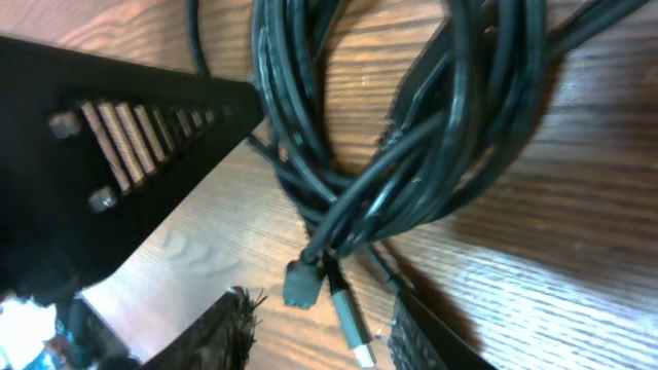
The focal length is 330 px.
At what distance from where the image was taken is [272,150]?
5.72 inches

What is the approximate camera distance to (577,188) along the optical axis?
0.08 metres

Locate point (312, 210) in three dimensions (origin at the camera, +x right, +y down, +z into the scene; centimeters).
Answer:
(-0.6, 1.1, 13.4)

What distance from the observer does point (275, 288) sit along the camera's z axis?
0.19 meters

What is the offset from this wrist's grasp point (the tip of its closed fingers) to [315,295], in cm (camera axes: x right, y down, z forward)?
(-0.4, 1.0, 3.8)

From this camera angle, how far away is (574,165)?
8.3 centimetres

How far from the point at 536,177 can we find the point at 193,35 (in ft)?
0.54

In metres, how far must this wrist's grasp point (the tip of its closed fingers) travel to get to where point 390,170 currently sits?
0.04

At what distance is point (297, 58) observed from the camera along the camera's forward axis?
0.12m

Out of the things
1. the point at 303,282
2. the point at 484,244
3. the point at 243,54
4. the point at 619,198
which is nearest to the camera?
the point at 619,198

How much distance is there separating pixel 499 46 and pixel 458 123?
2.0 cm

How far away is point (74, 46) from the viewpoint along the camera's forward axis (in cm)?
29.2

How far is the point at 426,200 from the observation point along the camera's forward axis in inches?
3.65

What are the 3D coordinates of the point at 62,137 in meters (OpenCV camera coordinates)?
(-0.066, -0.011, 0.083)

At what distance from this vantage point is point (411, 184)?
96 mm

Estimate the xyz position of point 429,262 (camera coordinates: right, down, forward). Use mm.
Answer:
(37, 28, 119)

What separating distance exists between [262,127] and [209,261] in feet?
0.42

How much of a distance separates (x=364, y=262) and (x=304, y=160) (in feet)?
0.17

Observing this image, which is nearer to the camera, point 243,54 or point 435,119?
point 435,119

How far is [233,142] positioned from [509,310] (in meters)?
0.11

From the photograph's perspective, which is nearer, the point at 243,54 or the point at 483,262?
the point at 483,262

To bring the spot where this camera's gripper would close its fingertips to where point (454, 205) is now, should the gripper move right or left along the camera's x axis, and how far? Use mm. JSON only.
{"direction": "right", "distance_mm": 39}

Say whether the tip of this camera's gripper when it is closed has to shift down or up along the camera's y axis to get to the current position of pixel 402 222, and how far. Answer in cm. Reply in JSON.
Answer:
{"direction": "up", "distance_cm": 2.3}

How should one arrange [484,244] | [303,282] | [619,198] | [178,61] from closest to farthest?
[619,198]
[484,244]
[303,282]
[178,61]

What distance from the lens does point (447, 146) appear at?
83 mm

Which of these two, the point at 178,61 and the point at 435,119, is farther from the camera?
the point at 178,61

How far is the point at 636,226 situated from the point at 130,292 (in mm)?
474
